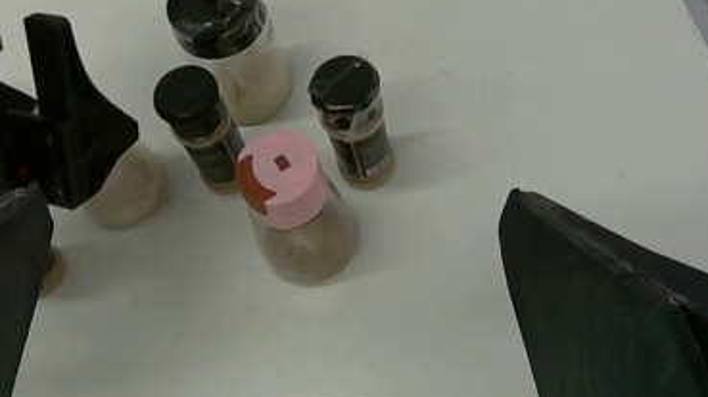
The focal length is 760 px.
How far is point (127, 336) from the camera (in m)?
0.490
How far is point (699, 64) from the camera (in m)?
0.507
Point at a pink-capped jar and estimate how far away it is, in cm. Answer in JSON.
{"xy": [304, 225], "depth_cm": 42.4}
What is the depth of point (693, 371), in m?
0.079
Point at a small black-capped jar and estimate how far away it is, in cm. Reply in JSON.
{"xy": [346, 100], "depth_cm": 42.7}
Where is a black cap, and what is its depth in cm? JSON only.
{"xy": [213, 6], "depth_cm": 47.6}
